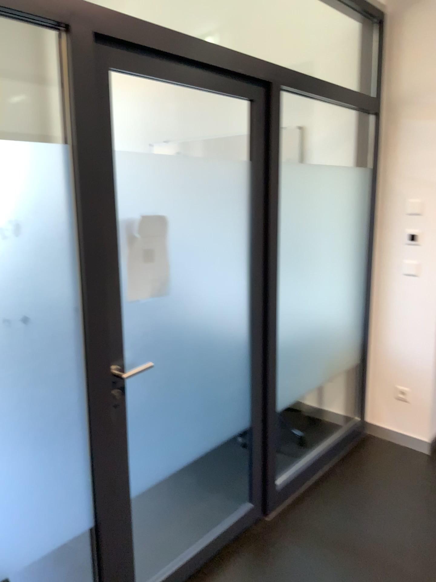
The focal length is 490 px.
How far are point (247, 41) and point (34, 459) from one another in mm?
2938

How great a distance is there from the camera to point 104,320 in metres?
1.53

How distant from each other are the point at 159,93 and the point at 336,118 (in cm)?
169

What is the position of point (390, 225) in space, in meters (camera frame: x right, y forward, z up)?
(1.06, 2.97, 0.36)

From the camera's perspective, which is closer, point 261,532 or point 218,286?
point 218,286

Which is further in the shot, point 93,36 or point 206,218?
point 206,218

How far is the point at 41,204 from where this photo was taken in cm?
138

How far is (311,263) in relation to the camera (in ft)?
8.48

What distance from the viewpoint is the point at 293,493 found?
8.46 ft

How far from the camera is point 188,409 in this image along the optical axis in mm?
1985

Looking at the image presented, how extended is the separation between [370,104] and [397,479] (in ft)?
7.00

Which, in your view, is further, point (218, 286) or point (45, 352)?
point (218, 286)

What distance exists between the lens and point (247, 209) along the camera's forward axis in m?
2.18

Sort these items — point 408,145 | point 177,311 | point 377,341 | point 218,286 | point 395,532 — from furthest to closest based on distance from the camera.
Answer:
point 377,341, point 408,145, point 395,532, point 218,286, point 177,311

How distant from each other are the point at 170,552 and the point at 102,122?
1.83 m

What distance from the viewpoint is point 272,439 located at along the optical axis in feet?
7.75

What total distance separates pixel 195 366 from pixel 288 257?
33.8 inches

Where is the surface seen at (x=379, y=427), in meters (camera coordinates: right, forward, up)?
(1.09, 3.26, -0.96)

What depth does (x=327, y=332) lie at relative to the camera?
283 cm

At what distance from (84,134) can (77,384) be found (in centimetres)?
76

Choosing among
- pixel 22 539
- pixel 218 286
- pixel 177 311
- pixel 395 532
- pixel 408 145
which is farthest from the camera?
pixel 408 145

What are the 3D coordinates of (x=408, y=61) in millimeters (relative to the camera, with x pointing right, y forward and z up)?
(1096, 2785, 1274)

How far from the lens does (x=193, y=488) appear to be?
2.68 metres
